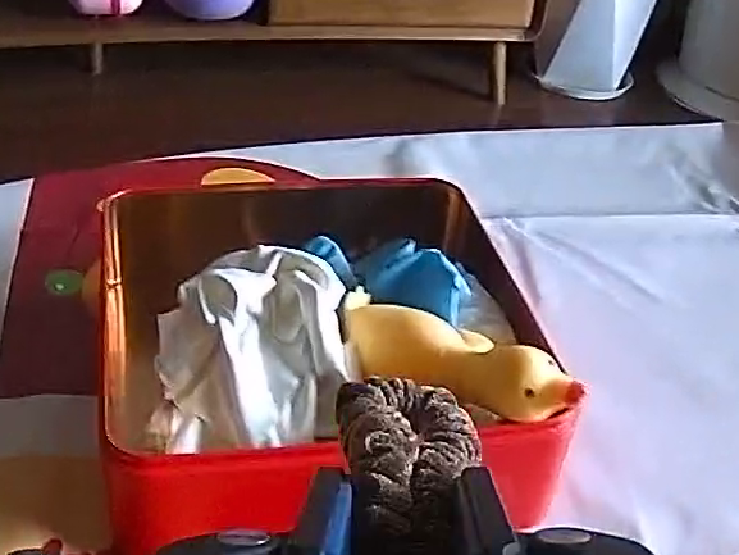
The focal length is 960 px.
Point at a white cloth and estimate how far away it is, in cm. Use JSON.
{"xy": [250, 365], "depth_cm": 35.9}
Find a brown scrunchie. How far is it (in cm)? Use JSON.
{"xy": [406, 435], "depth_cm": 14.6}
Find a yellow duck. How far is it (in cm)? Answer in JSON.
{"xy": [512, 382], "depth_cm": 33.5}
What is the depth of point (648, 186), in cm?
62.9
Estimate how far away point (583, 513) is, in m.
0.390
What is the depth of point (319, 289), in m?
0.368
